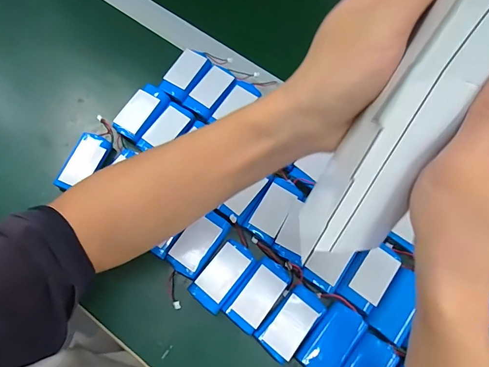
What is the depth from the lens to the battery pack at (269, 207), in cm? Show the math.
Opposite edges: (290, 182), (256, 237)
Actual span across the view ≈ 6.7 cm
Span in the image = sqrt((290 - 256)^2 + (237 - 182)^2) = 65 px
Focal length ≈ 370 px
Distance = focal length * actual span / span in the image = 370 * 6.7 / 65 = 38.1 cm
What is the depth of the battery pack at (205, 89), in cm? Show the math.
Opposite edges: (225, 69), (194, 113)
Actual span across the view ≈ 6.4 cm
Span in the image = sqrt((225 - 194)^2 + (113 - 69)^2) = 54 px
Distance = focal length * actual span / span in the image = 370 * 6.4 / 54 = 43.9 cm
